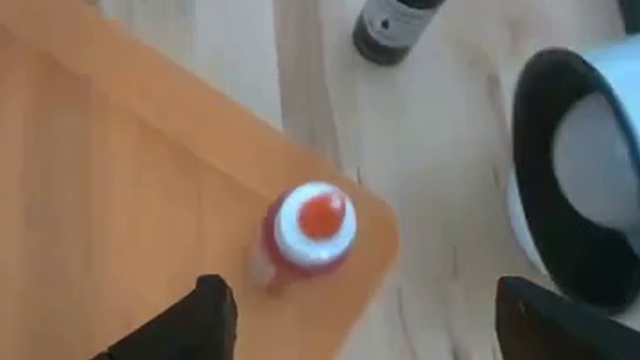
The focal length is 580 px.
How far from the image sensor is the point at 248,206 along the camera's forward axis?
0.968 ft

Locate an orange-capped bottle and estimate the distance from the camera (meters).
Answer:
(311,233), 0.196 meters

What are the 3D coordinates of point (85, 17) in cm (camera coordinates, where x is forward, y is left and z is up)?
(30.5, 12.3, 8.6)

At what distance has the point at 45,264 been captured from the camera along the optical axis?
268 mm

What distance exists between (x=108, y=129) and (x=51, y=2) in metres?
0.08

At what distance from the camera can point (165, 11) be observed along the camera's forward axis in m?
0.32

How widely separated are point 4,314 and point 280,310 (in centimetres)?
12.6

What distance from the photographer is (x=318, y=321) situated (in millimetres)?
286

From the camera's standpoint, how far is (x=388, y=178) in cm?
31.5

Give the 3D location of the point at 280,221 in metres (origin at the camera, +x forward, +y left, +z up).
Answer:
(0.201, 0.014, -0.014)

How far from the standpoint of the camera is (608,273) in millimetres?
231

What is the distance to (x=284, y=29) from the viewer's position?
0.33m

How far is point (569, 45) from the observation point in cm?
36.6

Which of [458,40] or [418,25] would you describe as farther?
[458,40]

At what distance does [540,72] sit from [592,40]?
0.16 meters

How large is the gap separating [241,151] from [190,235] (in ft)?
0.17

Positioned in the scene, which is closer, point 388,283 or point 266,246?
point 266,246

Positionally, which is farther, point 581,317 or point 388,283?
point 388,283
